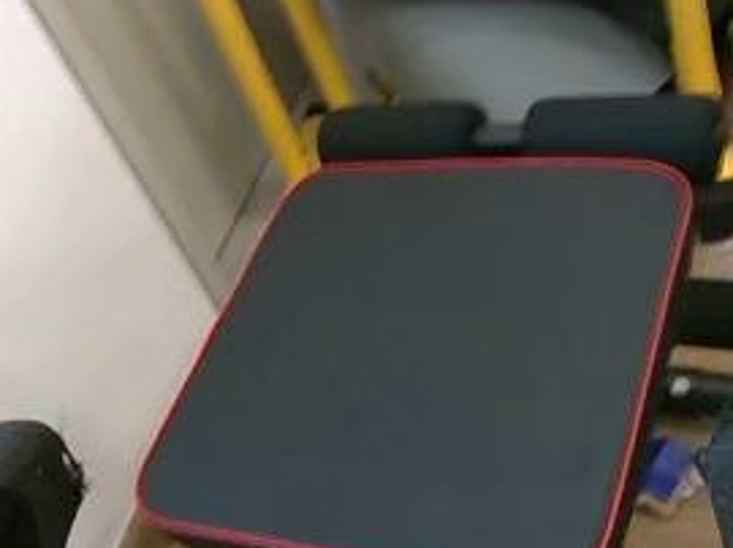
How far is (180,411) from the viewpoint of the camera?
66.7 cm

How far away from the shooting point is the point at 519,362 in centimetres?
59.3

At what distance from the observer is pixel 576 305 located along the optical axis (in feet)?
1.989

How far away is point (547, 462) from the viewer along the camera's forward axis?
0.542 metres

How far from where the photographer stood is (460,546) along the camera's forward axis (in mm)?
530

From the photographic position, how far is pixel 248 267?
2.427ft
